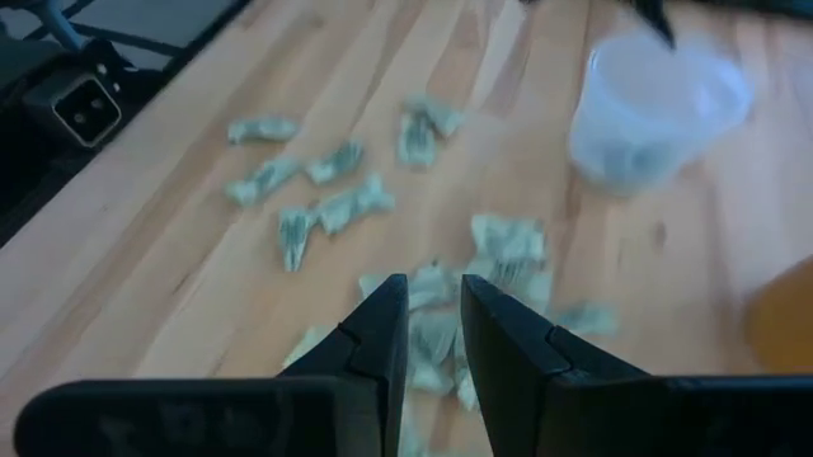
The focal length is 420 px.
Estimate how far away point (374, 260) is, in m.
0.290
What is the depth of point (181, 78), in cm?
39.3
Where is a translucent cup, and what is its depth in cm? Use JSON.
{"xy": [667, 97], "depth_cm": 32.5}
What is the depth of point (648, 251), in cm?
30.1
